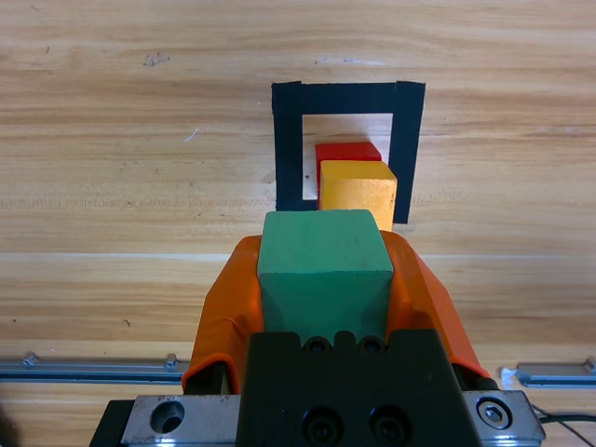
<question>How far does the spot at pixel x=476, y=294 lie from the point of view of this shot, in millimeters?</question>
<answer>310</answer>
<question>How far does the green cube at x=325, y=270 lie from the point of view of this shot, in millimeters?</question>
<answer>114</answer>
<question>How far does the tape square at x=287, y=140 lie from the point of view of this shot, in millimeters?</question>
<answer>260</answer>
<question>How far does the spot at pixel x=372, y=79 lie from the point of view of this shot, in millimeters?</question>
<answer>243</answer>
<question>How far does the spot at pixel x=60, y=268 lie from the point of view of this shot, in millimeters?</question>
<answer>307</answer>
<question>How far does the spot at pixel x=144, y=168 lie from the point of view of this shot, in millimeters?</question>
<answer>270</answer>
